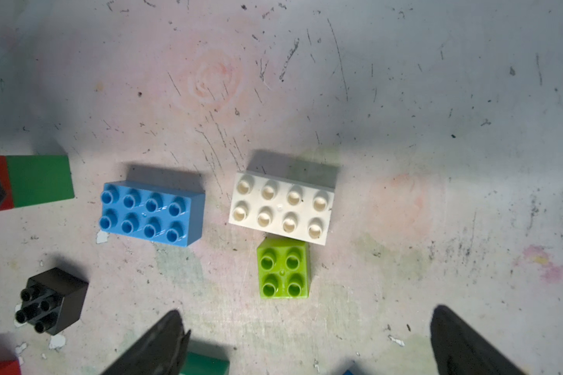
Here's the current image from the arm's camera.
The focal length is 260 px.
- The white long brick seen at (282,206) closer than 10 centimetres to the fingertips? Answer yes or no.
- Yes
- How far would the fingers have to move in a straight line to touch the lime square brick seen at (284,271) in centimetres?
- 7.6 centimetres
